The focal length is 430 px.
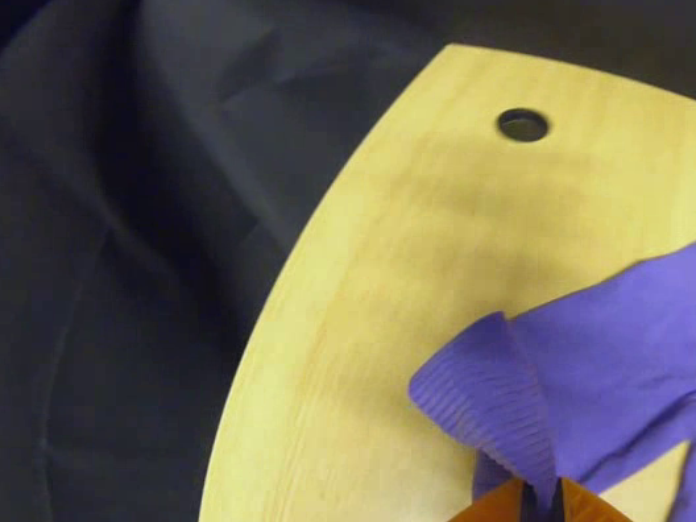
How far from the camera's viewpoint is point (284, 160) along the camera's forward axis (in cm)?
72.5

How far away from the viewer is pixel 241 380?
319 millimetres

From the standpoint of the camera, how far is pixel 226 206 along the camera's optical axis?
770 millimetres

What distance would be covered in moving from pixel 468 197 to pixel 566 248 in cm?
9.6

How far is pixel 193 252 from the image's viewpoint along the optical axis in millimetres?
717

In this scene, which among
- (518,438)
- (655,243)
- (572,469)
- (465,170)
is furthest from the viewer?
(465,170)

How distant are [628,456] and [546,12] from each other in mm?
538

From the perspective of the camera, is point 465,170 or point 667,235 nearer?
point 667,235

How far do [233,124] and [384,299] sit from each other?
541mm

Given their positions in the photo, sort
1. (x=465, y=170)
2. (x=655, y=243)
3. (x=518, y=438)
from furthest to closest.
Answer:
(x=465, y=170) > (x=655, y=243) > (x=518, y=438)

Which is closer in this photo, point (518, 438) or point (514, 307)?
point (518, 438)

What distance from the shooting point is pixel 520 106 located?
390 millimetres

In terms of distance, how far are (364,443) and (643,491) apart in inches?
7.98

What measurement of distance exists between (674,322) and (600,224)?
4.30 inches

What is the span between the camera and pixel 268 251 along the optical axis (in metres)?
0.838

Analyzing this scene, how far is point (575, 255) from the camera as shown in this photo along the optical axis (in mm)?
283

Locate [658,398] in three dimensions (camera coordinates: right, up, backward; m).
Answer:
(0.215, -0.112, -0.224)

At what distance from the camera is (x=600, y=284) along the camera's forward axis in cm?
26.9

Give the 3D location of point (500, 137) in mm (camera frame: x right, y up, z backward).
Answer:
(133, 136, -369)

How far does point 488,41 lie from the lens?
47.8 cm

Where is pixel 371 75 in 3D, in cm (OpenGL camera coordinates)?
(0.5, 32.0, -60.4)

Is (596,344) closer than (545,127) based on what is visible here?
Yes

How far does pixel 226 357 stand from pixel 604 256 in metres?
0.679
